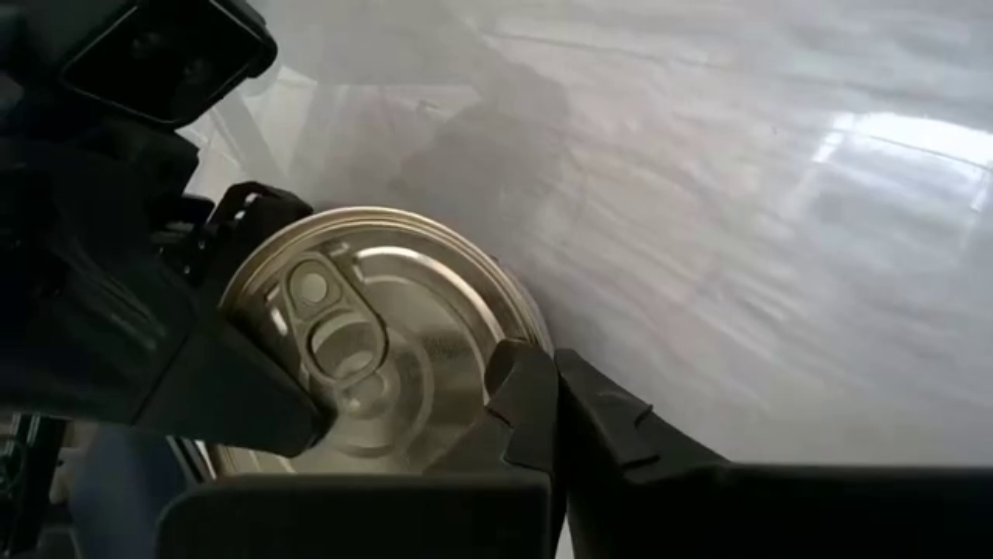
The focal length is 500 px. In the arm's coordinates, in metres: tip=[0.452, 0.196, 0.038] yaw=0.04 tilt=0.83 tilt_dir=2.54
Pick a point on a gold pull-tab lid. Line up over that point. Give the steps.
Gold pull-tab lid: pixel (365, 350)
Spot straight below the gripper: (620, 360)
Gap right in the image ≈ -0.045 m
Gap up in the image ≈ 0.003 m
Image right, in the arm's axes = (cos(yaw), sin(yaw)) = (cos(0.04), sin(0.04)) = (0.999, 0.040)
Image up, in the arm's axes = (-sin(yaw), cos(yaw)) = (-0.040, 0.999)
Move = gap right · image right + gap up · image up = -0.045 · (0.999, 0.040) + 0.003 · (-0.040, 0.999) = (-0.045, 0.001) m
New position = tip + move = (0.452, 0.196) + (-0.045, 0.001) = (0.407, 0.197) m
Length of the move = √((-0.045)² + 0.001²) = 0.045 m
Lined up before moving (within 0.02 m)? 0.045 ≥ 0.02, so no
